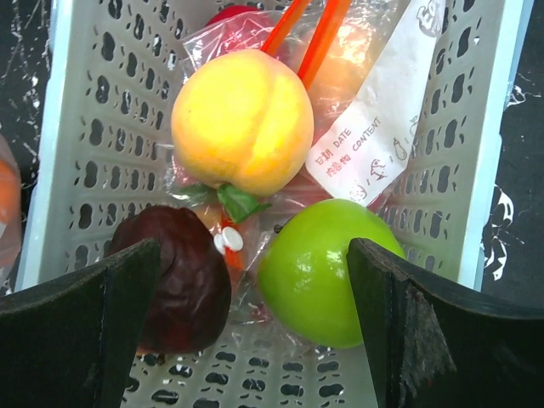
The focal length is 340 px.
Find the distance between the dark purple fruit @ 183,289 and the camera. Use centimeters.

approx. 16.4 centimeters

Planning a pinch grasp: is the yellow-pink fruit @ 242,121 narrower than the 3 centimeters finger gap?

no

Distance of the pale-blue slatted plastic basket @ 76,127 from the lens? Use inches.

approx. 6.2 inches

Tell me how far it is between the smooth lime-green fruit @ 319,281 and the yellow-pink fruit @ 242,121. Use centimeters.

approx. 8.4 centimeters

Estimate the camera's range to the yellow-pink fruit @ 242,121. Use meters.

approx. 0.164 meters

